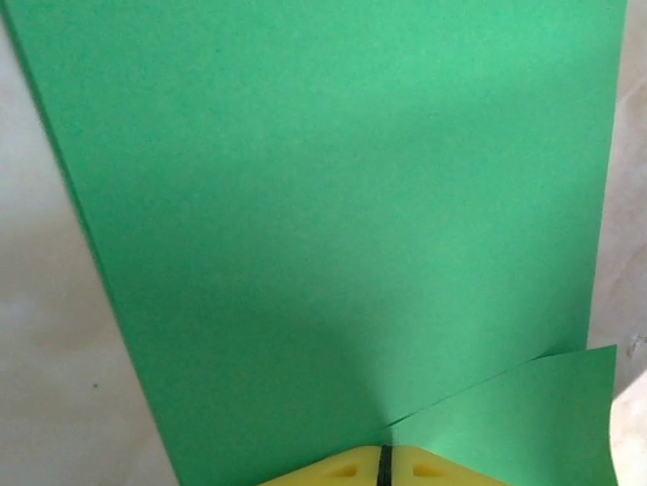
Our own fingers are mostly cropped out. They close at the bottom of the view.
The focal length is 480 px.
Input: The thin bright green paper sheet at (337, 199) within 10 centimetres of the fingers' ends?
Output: yes
